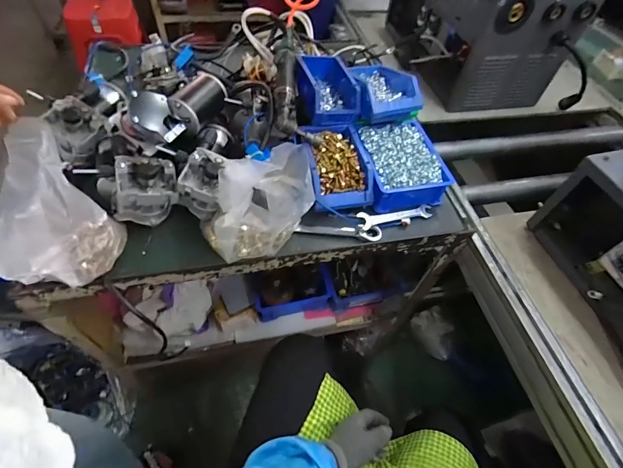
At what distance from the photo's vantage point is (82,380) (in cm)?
114.0

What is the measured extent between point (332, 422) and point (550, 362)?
0.353 m

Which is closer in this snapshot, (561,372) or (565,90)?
(561,372)

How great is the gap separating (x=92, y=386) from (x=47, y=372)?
0.473ft

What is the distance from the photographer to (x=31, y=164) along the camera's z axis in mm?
431

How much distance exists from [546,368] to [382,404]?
2.466 ft

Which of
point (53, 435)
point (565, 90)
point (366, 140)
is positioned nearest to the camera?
point (53, 435)

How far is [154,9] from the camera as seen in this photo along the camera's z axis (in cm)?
193.9

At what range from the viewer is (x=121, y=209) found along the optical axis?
1.893ft

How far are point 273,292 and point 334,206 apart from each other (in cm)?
35.3

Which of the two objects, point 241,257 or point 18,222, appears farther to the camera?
point 241,257

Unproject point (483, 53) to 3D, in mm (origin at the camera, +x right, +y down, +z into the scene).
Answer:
(396, -416, 791)

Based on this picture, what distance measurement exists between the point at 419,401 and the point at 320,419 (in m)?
0.722

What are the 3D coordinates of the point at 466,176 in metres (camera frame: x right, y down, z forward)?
(0.506, -0.187, 1.124)

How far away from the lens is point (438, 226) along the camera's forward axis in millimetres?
658

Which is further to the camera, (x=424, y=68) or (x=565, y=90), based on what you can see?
(x=424, y=68)

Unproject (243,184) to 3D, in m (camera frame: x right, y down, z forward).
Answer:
(-0.107, -0.077, 0.540)

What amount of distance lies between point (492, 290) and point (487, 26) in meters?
0.587

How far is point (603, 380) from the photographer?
513 millimetres

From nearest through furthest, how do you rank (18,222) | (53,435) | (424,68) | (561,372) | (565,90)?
(53,435), (18,222), (561,372), (565,90), (424,68)

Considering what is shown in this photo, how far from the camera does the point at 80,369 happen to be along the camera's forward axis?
115.0cm

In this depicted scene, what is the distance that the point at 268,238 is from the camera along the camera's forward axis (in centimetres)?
59.2

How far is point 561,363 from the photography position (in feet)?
1.730
